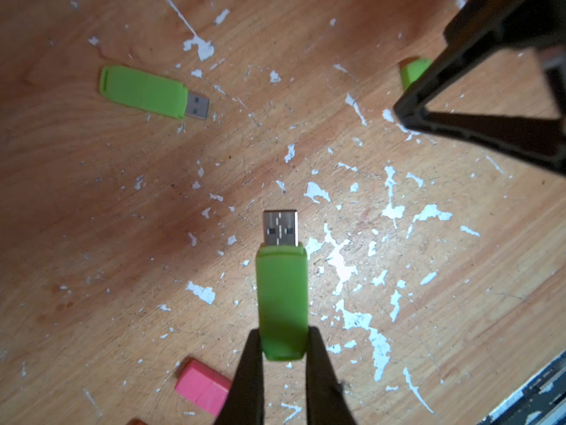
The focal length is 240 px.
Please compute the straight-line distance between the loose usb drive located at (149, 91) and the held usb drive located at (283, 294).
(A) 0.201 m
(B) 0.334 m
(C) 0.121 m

C

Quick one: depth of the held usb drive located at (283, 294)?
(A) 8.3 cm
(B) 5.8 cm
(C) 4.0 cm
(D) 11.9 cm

A

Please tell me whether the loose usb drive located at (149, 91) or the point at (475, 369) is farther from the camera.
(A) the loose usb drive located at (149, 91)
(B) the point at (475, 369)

B

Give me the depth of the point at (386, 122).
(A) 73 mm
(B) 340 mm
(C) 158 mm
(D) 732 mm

C

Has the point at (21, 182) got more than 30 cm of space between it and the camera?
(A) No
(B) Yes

A

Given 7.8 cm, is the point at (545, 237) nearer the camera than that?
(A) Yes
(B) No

B

